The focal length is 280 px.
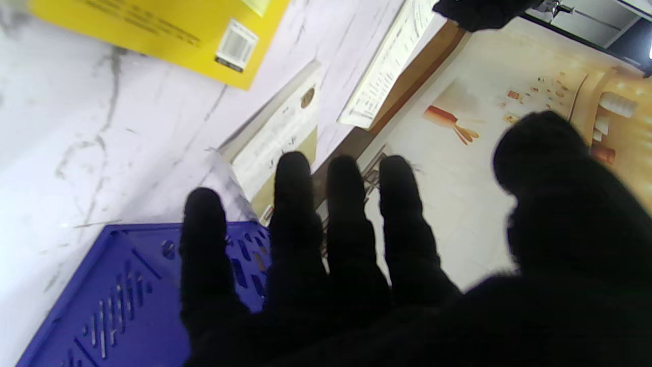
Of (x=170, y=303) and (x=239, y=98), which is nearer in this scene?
(x=170, y=303)

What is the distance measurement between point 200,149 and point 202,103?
0.133ft

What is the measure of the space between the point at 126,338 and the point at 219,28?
0.657 feet

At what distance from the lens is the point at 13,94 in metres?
0.11

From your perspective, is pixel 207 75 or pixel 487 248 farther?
pixel 487 248

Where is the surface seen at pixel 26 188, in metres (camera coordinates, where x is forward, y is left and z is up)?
(0.131, 0.142, -0.002)

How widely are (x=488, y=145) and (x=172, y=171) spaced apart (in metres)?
0.72

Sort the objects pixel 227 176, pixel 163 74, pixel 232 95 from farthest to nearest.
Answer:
pixel 227 176, pixel 232 95, pixel 163 74

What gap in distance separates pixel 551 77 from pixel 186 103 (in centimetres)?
99.2

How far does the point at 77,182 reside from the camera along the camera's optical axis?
151mm

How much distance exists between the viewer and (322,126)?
394mm

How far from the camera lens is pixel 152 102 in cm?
16.0

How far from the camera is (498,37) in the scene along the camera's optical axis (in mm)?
871

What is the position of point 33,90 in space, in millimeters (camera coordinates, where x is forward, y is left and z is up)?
(112, 118, 39)

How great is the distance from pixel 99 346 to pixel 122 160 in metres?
0.12

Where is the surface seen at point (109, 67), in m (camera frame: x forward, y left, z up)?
(0.131, 0.101, 0.056)

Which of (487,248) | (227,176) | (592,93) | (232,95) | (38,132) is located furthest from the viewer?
(592,93)

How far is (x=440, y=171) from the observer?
0.67 meters

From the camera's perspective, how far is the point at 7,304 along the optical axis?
0.16 metres

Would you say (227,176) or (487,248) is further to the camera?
(487,248)

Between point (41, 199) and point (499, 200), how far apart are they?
0.73m

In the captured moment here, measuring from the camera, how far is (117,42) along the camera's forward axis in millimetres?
126

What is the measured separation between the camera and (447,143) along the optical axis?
2.301ft
